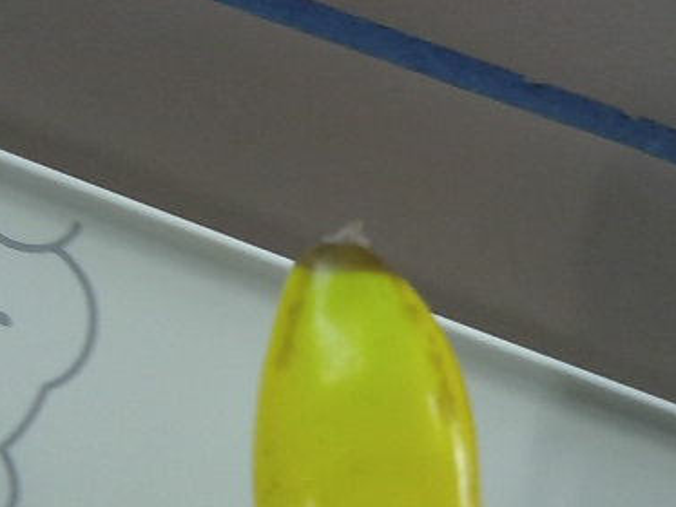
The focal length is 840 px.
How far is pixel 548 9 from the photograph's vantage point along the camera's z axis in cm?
25.1

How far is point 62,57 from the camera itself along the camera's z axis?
23.7 cm

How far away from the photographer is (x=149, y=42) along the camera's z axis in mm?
239

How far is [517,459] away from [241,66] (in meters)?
0.139

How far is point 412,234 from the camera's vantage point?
0.247 metres

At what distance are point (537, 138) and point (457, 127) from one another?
0.024 m

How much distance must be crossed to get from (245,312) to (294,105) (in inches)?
2.41

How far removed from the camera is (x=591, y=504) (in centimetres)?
24.9

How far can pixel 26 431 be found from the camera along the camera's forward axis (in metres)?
0.234

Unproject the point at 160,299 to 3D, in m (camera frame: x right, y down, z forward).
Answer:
(-0.050, 0.013, 0.238)

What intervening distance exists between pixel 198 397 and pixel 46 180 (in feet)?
0.243

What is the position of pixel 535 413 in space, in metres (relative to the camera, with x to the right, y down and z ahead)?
(0.058, 0.047, 0.248)

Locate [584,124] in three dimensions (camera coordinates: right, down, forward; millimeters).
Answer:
(73, -38, 252)

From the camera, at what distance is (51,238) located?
23.4cm

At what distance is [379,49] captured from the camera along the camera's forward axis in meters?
0.246

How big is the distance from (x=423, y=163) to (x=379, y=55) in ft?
0.112

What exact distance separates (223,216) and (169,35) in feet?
0.177

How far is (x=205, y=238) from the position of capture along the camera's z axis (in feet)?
0.770
